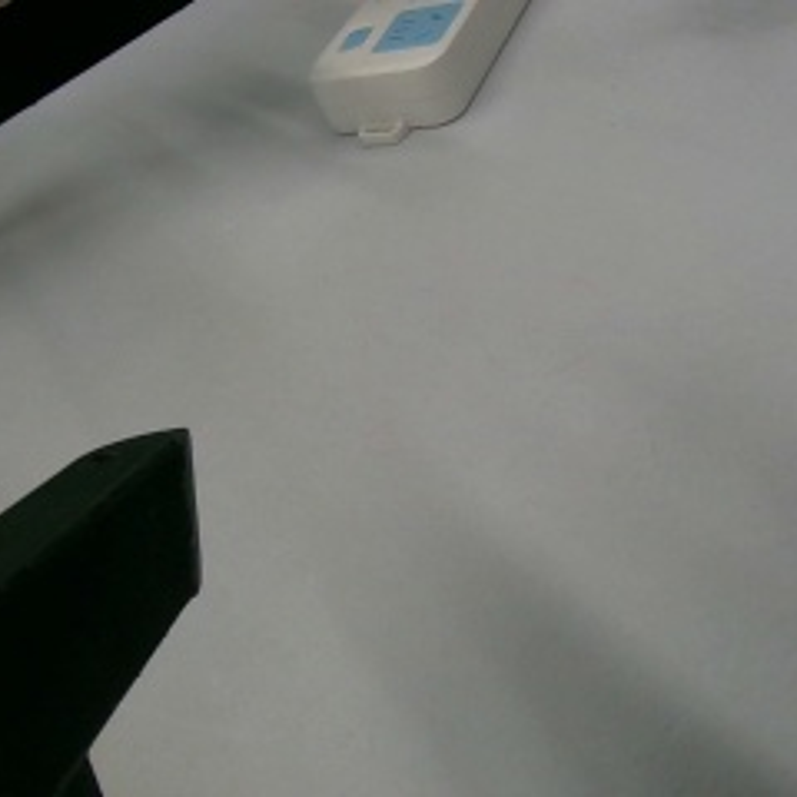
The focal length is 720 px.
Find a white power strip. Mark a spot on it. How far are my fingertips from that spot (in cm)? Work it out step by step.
Where the fingertips would meet: pixel (520, 440), depth ≈ 11.2 cm
White power strip: pixel (403, 64), depth ≈ 29.2 cm
Ahead = object depth − fingertip depth = 29.2 − 11.2 = 18.0 cm
Right of the fingertips ≈ -3.3 cm
Down from the fingertips ≈ -14.1 cm
Straight-line distance = √(ahead² + right² + down²) = √(18.0² + (-3.3)² + (-14.1)²) = 23.1 cm
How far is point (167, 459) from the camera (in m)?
0.089
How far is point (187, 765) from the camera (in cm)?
17.1
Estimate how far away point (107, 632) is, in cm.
7.5
